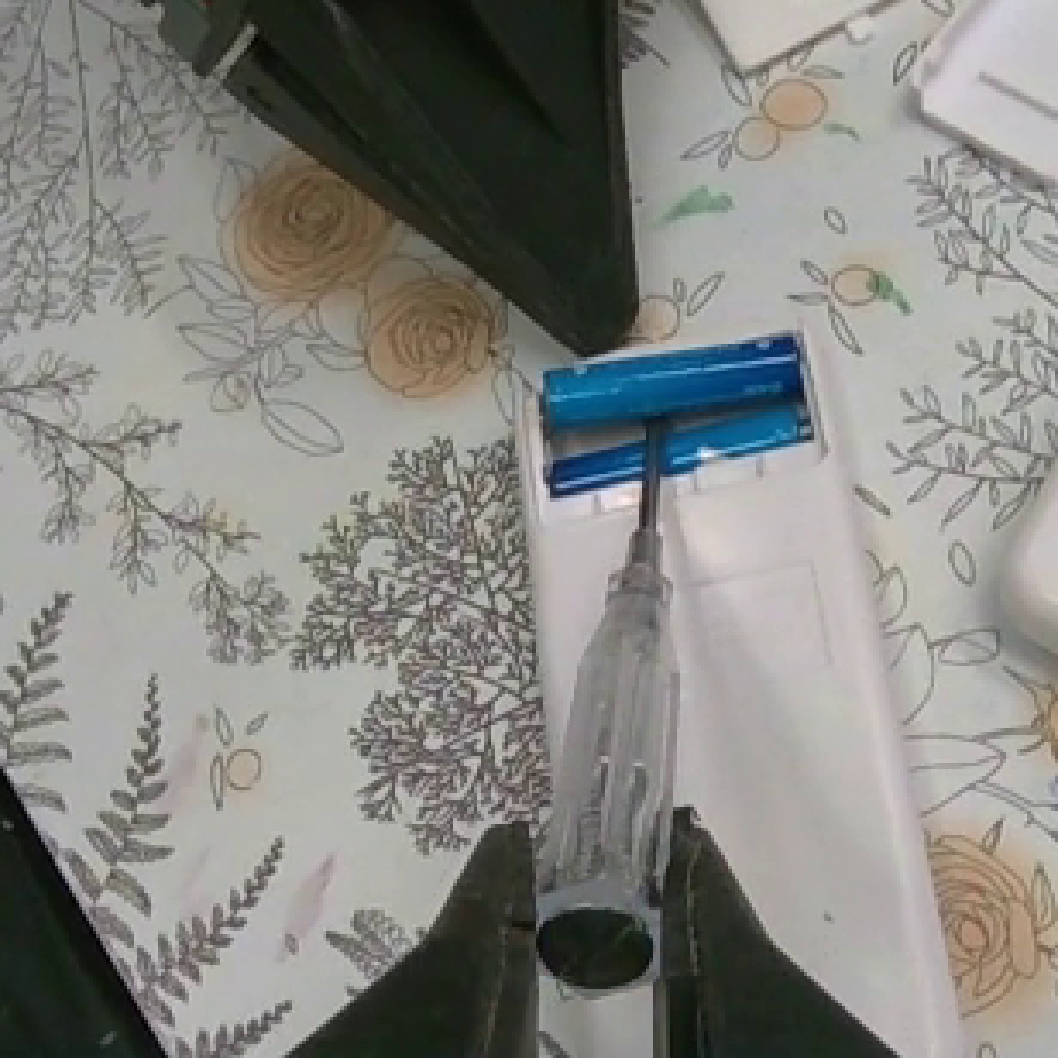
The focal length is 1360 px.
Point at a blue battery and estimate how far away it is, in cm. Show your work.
Location: (743, 372)
Endpoints: (544, 403), (803, 366)
Size in pixels = √((803 - 544)² + (403 - 366)²) = 262 px
True size ≈ 4.3 cm
Distance = focal length × true size / size in pixels = 1360 × 4.3 / 262 = 22.3 cm
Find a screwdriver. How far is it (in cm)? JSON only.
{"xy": [606, 843], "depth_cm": 12.3}
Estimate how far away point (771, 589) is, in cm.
21.0
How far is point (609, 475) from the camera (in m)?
0.22
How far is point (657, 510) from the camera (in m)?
0.21
